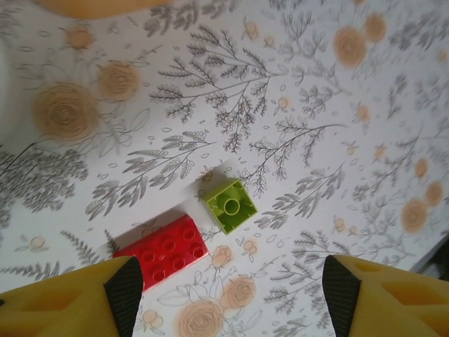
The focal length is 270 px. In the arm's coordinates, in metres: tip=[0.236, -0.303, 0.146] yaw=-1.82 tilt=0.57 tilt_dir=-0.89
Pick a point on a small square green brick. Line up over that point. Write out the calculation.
Small square green brick: at (231, 205)
Spot straight below the gripper: (172, 211)
Error right in the image ≈ 0.044 m
Error up in the image ≈ 0.005 m
Image right, in the arm's axes = (cos(yaw), sin(yaw)) = (cos(-1.82), sin(-1.82)) = (-0.247, -0.969)
Image up, in the arm's axes = (-sin(yaw), cos(yaw)) = (0.969, -0.247)
Move = error right × image right + error up × image up = 0.044 × (-0.247, -0.969) + 0.005 × (0.969, -0.247) = (-0.006, -0.044) m
Target = tip + move = (0.236, -0.303) + (-0.006, -0.044) = (0.230, -0.347) m
Length of the move = √((-0.006)² + (-0.044)²) = 0.044 m
Lined up already (within 0.02 m)? 0.044 ≥ 0.02, so no
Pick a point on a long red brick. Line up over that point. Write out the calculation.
Long red brick: at (163, 251)
Spot straight below the gripper: (172, 211)
Error right in the image ≈ -0.010 m
Error up in the image ≈ -0.024 m
Image right, in the arm's axes = (cos(yaw), sin(yaw)) = (cos(-1.82), sin(-1.82)) = (-0.247, -0.969)
Image up, in the arm's axes = (-sin(yaw), cos(yaw)) = (0.969, -0.247)
Move = error right × image right + error up × image up = -0.010 × (-0.247, -0.969) + (-0.024) × (0.969, -0.247) = (-0.021, 0.016) m
Target = tip + move = (0.236, -0.303) + (-0.021, 0.016) = (0.215, -0.287) m
Length of the move = √((-0.021)² + 0.016²) = 0.026 m
Lined up already (within 0.02 m)? 0.026 ≥ 0.02, so no
